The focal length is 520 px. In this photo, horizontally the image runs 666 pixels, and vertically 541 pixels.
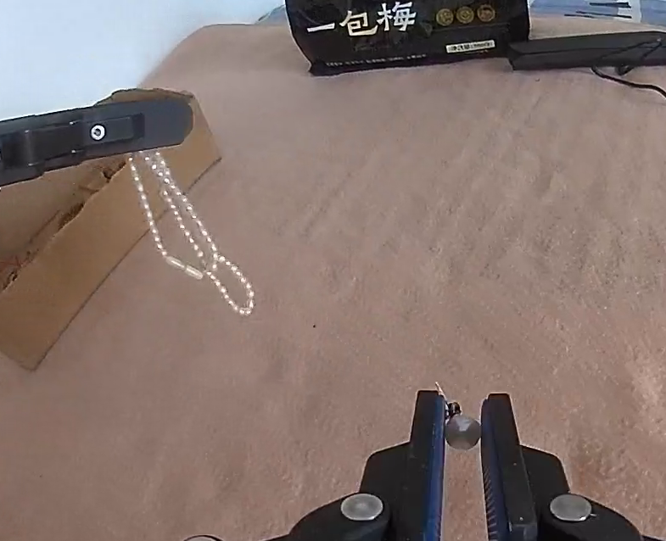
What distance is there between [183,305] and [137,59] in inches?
20.33

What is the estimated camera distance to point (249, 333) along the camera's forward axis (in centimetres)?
29.9

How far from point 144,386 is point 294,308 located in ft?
0.344

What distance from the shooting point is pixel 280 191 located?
39.1 centimetres

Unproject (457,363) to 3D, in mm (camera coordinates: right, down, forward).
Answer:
(59, 45, 243)

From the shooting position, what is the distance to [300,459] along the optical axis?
0.768ft

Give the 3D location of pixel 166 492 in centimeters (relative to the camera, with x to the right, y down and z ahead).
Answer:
(-9.0, 11.1, 24.3)

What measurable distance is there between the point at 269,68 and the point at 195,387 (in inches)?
16.69

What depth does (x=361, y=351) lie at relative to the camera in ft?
0.874

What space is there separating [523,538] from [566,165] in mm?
301

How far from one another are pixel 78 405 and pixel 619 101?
0.458m

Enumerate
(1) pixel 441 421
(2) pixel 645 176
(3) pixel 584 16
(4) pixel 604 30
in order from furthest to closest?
1. (3) pixel 584 16
2. (4) pixel 604 30
3. (2) pixel 645 176
4. (1) pixel 441 421

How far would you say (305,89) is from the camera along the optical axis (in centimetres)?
51.2

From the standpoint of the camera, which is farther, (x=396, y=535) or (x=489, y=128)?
(x=489, y=128)

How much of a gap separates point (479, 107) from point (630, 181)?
0.151 m

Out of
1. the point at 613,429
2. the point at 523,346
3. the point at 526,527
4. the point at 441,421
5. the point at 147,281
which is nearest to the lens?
the point at 526,527

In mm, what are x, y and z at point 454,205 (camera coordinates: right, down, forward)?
(76, -41, 323)

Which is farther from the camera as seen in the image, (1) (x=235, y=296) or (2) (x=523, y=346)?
(1) (x=235, y=296)

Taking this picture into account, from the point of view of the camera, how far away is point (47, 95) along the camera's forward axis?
1.923ft

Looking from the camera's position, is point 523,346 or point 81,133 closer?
point 81,133

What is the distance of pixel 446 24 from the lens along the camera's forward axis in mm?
447

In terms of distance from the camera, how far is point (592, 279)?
25.0cm

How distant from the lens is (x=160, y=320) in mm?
333
